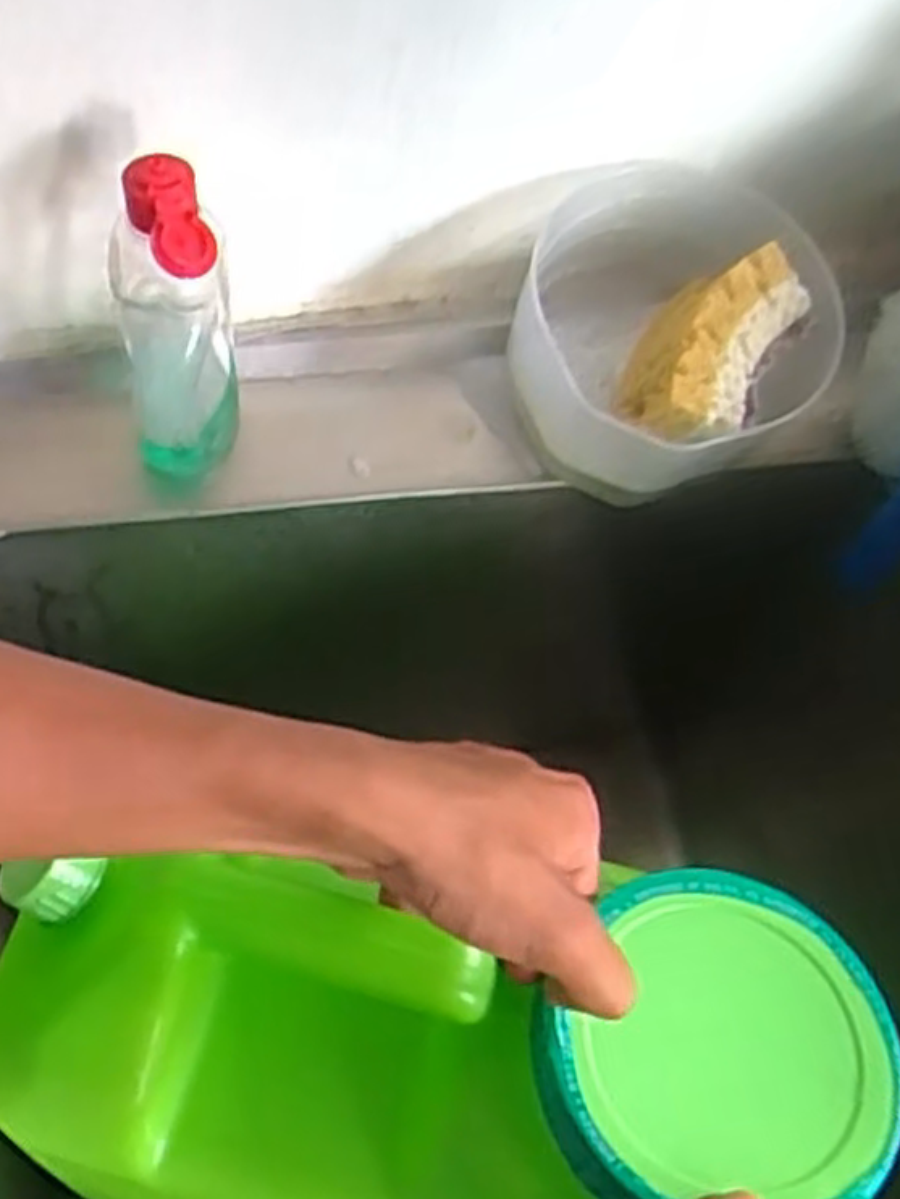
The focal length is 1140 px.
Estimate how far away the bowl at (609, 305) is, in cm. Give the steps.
Edge pixels: (646, 164), (646, 501)
Actual span ≈ 16.1 cm
Span in the image = 501 - 164 = 337 px
Distance from the camera = focal length × actual span / span in the image = 1140 × 16.1 / 337 = 54.5 cm
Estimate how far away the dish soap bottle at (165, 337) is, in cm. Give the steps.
Edge pixels: (141, 155), (198, 484)
Actual span ≈ 14.0 cm
Span in the image = √((198 - 141)² + (484 - 155)²) = 334 px
Distance from the camera = focal length × actual span / span in the image = 1140 × 14.0 / 334 = 47.8 cm
